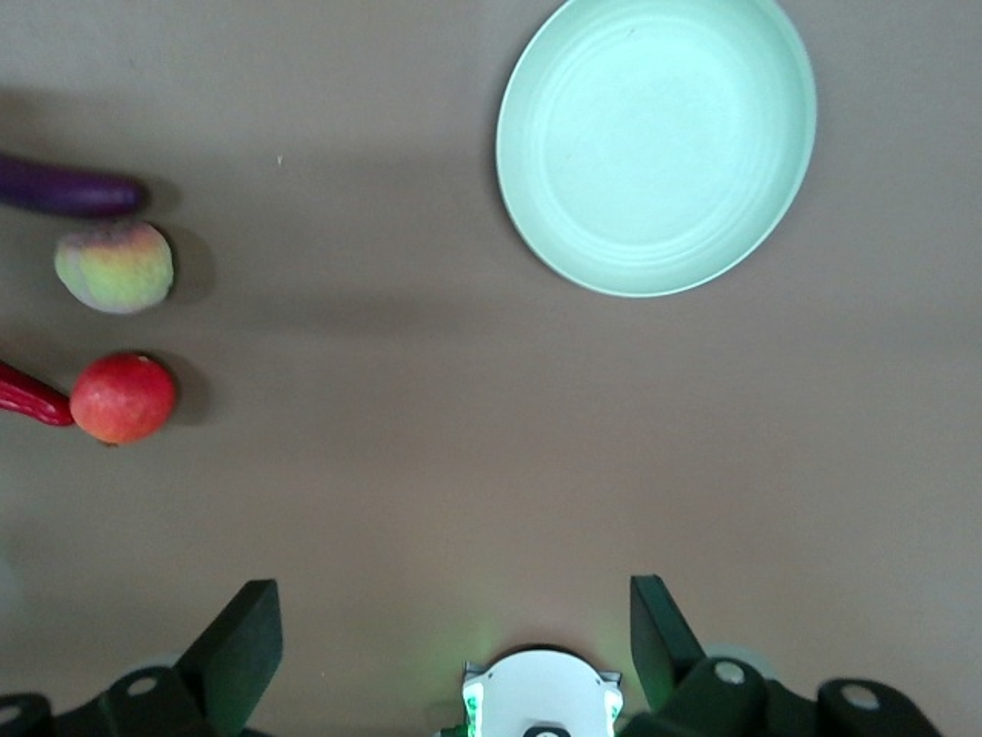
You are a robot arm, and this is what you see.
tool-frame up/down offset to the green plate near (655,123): Up: 21 centimetres
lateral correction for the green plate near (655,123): Right
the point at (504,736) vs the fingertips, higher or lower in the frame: Lower
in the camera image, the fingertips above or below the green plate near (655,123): Below
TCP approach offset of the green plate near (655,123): 29 centimetres
